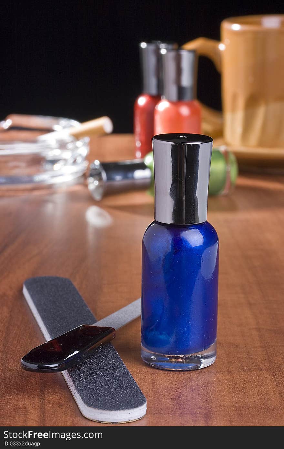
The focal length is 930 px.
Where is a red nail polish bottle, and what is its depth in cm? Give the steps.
Position in the image: (148, 94)
Endpoints: (140, 156), (156, 41)
Size in pixels = √((156 - 140)² + (156 - 41)²) = 116 px
Actual size ≈ 7.5 cm
Depth = focal length · actual size / size in pixels = 930 · 7.5 / 116 = 60.1 cm
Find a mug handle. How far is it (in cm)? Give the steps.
Position in the image: (215, 57)
Endpoints: (204, 37), (213, 137)
Size in pixels = √((213 - 204)² + (137 - 37)²) = 100 px
Actual size ≈ 7.0 cm
Depth = focal length · actual size / size in pixels = 930 · 7.0 / 100 = 65.1 cm
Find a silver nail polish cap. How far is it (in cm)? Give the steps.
Position in the image: (181, 178)
Endpoints: (180, 223), (183, 134)
Size in pixels = √((183 - 180)² + (223 - 134)²) = 89 px
Actual size ≈ 2.9 cm
Depth = focal length · actual size / size in pixels = 930 · 2.9 / 89 = 30.3 cm
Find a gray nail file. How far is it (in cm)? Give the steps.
Position in the image: (102, 366)
Endpoints: (43, 276), (129, 420)
Size in pixels = √((129 - 43)² + (420 - 276)²) = 168 px
Actual size ≈ 5.5 cm
Depth = focal length · actual size / size in pixels = 930 · 5.5 / 168 = 30.4 cm
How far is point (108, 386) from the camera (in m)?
0.294
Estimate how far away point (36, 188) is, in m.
0.572
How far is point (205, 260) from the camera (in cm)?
30.5
